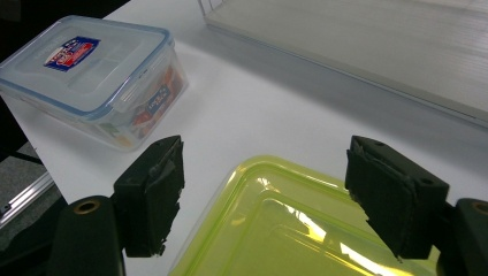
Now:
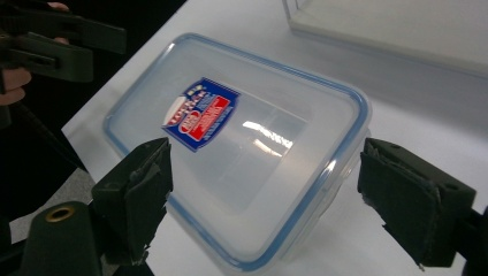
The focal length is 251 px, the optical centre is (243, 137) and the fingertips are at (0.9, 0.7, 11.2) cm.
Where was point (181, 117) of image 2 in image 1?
[58, 57]
